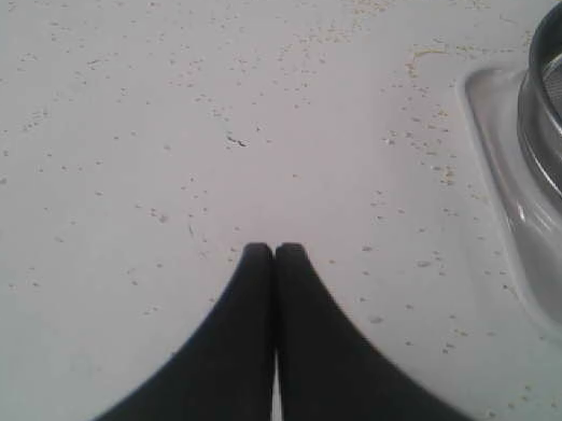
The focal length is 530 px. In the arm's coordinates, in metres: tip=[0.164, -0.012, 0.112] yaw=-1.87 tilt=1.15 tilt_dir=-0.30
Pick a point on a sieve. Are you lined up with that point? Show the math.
Sieve: pixel (557, 131)
Where the gripper would land if lowered vertically: below the image
Error right in the image ≈ 0.133 m
Error up in the image ≈ 0.116 m
Image right, in the arm's axes = (cos(yaw), sin(yaw)) = (cos(-1.87), sin(-1.87)) = (-0.295, -0.956)
Image up, in the arm's axes = (-sin(yaw), cos(yaw)) = (0.956, -0.295)
Move = error right · image right + error up · image up = 0.133 · (-0.295, -0.956) + 0.116 · (0.956, -0.295) = (0.072, -0.161) m
New position = tip + move = (0.164, -0.012) + (0.072, -0.161) = (0.236, -0.173) m
Length of the move = √(0.072² + (-0.161)²) = 0.176 m
Lined up (within 0.02 m)? 0.176 ≥ 0.02, so no
